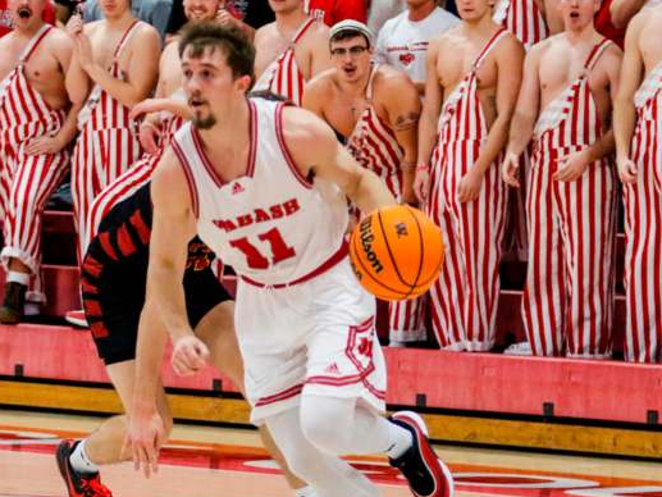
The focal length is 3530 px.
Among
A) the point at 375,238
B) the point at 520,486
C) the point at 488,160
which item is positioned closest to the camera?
the point at 375,238

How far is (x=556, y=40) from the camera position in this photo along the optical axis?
19.1 m

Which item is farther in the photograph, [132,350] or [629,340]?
[629,340]

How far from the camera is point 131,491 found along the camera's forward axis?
1506 cm

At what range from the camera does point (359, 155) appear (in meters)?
19.9

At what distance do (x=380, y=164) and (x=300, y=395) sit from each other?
9038 millimetres

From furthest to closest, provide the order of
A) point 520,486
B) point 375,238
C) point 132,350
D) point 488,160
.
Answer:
point 488,160
point 520,486
point 132,350
point 375,238

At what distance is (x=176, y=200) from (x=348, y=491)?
3.43 ft

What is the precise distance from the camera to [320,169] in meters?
11.0

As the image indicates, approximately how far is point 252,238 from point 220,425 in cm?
985

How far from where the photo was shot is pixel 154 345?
37.5 feet

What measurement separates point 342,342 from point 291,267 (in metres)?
0.43

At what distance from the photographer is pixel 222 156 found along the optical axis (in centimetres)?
1092

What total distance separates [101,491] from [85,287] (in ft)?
2.86

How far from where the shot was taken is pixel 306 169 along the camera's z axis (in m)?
10.9

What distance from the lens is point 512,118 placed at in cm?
1935

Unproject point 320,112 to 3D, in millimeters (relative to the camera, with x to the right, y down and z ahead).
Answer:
(-56, -741, 19195)

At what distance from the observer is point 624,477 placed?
17272 millimetres

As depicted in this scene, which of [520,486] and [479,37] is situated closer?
[520,486]

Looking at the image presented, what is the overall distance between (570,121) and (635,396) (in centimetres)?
157

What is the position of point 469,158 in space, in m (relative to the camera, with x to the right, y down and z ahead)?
(0.76, -0.50, 19.47)

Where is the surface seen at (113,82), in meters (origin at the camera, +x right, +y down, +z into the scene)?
(-1.28, -0.98, 20.76)

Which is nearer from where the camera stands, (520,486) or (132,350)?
(132,350)
